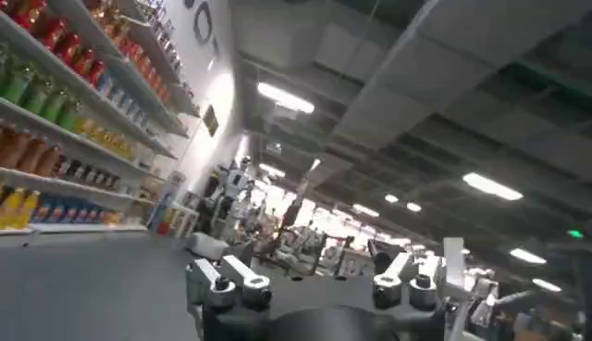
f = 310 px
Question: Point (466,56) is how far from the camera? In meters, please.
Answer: It's 3.146 m away.

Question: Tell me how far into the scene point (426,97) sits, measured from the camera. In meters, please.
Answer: Depth: 4.104 m.

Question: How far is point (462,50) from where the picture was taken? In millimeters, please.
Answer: Its depth is about 3097 mm.

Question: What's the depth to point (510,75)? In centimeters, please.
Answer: I'd say 384.3 cm.

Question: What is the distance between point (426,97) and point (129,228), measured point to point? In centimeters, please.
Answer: About 425.1 cm, straight-line.

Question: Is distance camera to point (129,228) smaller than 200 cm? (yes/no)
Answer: No

